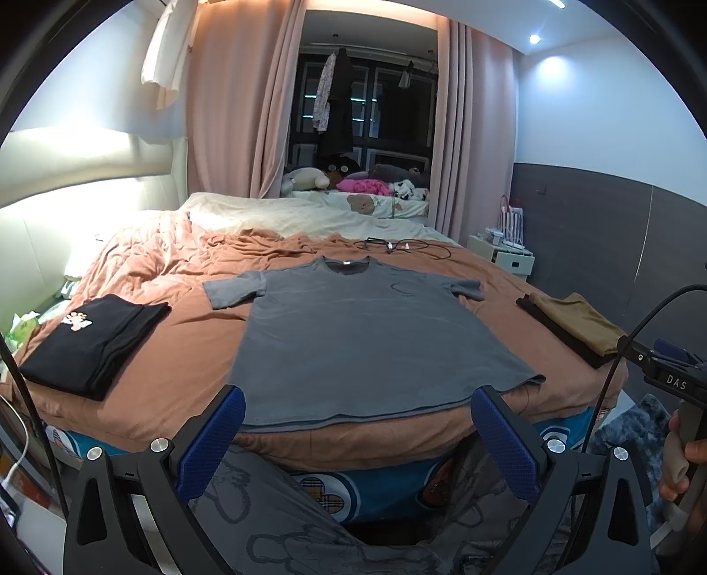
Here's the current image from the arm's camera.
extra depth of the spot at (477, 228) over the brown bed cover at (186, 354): 1.546 meters
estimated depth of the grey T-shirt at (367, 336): 0.549 meters
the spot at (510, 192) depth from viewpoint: 1.915 meters
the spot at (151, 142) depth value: 1.069 meters
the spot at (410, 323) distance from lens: 0.611 meters
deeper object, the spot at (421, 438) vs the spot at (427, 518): the spot at (427, 518)
